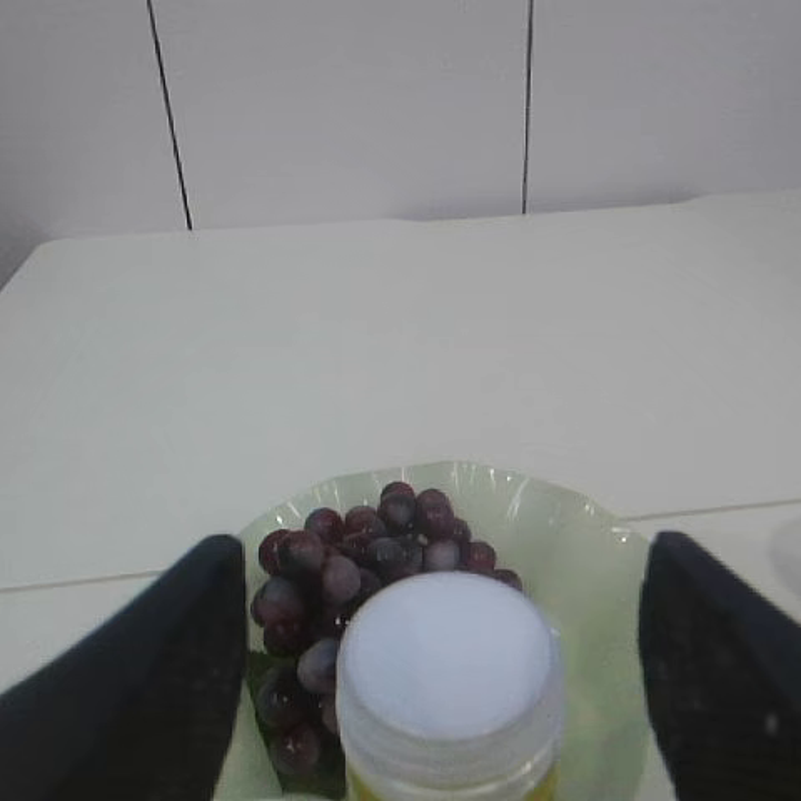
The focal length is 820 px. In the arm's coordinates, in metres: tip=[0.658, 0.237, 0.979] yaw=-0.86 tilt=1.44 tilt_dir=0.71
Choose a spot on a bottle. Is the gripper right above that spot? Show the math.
Bottle: pixel (451, 675)
Spot straight below the gripper: (441, 715)
Gap right in the image ≈ 0.002 m
Gap up in the image ≈ 0.008 m
Image right, in the arm's axes = (cos(yaw), sin(yaw)) = (cos(-0.86), sin(-0.86)) = (0.652, -0.758)
Image up, in the arm's axes = (-sin(yaw), cos(yaw)) = (0.758, 0.652)
Move = gap right × image right + gap up × image up = 0.002 × (0.652, -0.758) + 0.008 × (0.758, 0.652) = (0.007, 0.004) m
New position = tip + move = (0.658, 0.237) + (0.007, 0.004) = (0.665, 0.241) m
Length of the move = √(0.007² + 0.004²) = 0.008 m
Lined up (within 0.02 m)? 0.008 < 0.02, so yes
